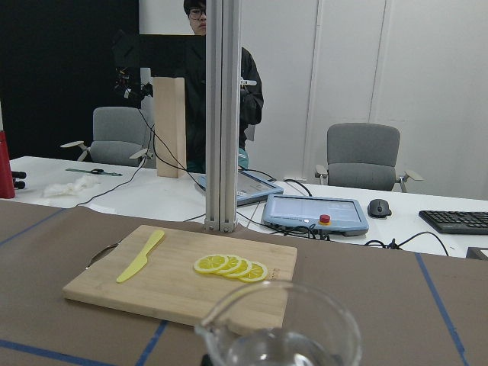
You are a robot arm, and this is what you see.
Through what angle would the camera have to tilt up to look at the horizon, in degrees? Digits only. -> 19
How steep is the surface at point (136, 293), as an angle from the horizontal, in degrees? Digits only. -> 0
